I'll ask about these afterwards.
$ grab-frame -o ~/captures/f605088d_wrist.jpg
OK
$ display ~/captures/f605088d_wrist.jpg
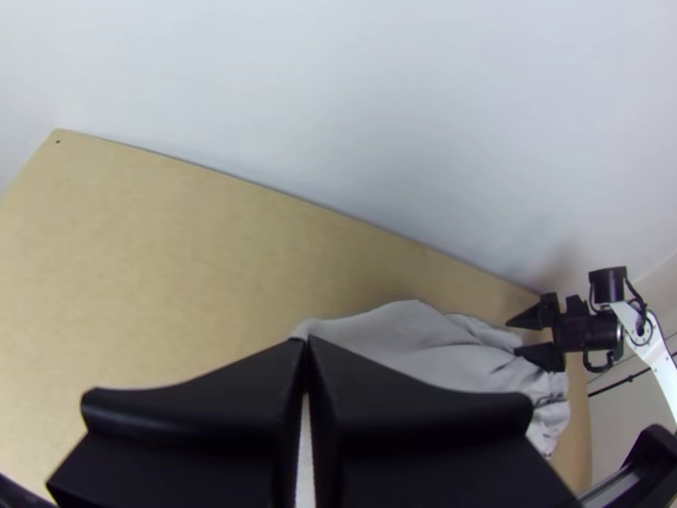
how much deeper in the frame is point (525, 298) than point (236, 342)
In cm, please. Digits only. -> 32.4
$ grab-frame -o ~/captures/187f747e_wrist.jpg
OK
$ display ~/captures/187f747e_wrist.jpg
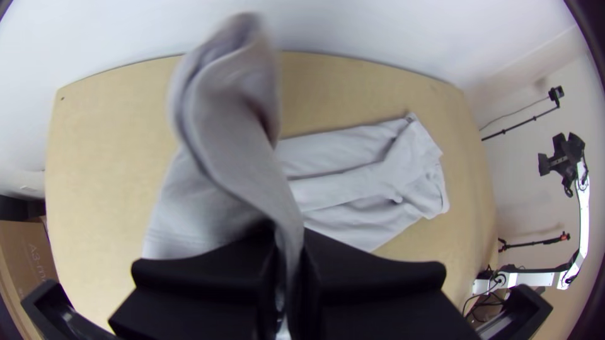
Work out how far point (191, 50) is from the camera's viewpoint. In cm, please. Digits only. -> 29.2
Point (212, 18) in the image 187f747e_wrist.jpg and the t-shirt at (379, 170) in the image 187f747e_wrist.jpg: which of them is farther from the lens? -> t-shirt at (379, 170) in the image 187f747e_wrist.jpg
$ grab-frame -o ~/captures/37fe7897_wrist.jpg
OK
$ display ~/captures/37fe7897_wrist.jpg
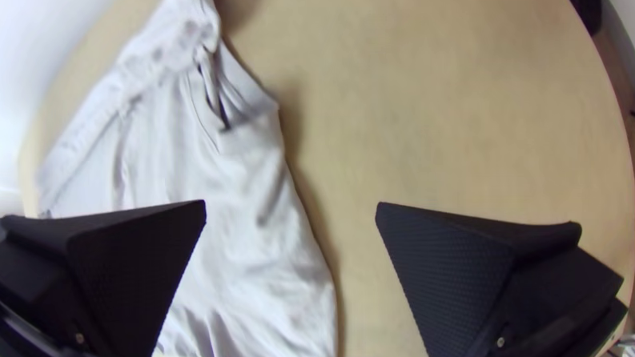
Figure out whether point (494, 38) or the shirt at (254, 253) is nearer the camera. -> point (494, 38)
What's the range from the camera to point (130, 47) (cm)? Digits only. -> 24.8
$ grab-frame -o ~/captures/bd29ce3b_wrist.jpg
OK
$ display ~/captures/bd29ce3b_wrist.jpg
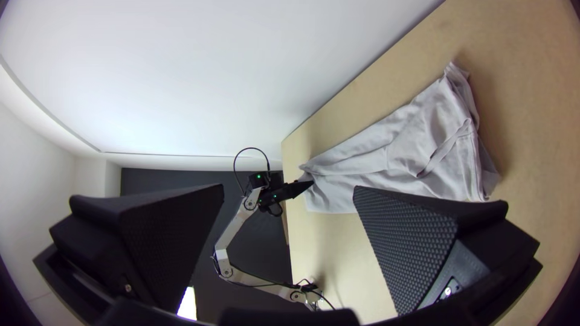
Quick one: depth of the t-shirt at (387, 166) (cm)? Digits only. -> 39.9
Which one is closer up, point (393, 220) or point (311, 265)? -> point (393, 220)
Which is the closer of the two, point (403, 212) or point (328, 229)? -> point (403, 212)
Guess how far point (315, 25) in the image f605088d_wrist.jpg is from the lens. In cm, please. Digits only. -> 26.7
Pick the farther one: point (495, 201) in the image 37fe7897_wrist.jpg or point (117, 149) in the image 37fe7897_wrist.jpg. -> point (117, 149) in the image 37fe7897_wrist.jpg
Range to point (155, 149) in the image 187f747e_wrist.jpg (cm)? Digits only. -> 24.4
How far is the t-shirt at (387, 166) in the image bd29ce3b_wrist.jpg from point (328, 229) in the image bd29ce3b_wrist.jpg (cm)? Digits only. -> 32.9
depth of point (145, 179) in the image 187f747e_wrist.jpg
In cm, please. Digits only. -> 23.2
